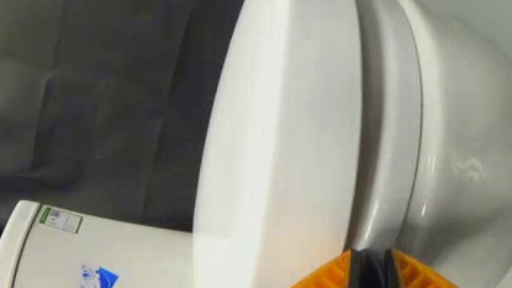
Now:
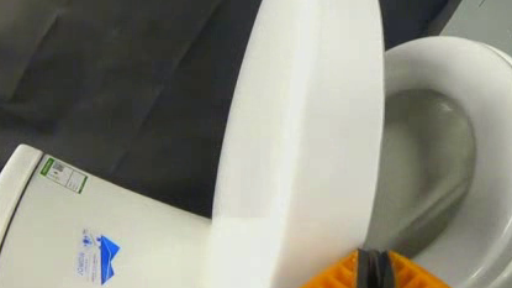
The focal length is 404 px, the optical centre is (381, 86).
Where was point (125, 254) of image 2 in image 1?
[123, 281]
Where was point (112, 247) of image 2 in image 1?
[111, 277]
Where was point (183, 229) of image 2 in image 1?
[176, 250]
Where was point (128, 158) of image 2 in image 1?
[157, 192]
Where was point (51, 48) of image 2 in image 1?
[52, 108]
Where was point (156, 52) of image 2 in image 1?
[147, 85]
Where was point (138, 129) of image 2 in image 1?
[157, 162]
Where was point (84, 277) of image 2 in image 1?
out of view
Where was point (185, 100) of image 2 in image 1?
[190, 124]
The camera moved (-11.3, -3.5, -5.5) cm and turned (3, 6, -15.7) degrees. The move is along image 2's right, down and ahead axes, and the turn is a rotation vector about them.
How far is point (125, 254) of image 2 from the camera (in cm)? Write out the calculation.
In image 1: (123, 281)
Lens distortion: too large to triangulate
Estimated depth ≈ 37.1 cm
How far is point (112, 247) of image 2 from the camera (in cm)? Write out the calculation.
In image 1: (111, 277)
Lens distortion: too large to triangulate
Estimated depth ≈ 36.5 cm
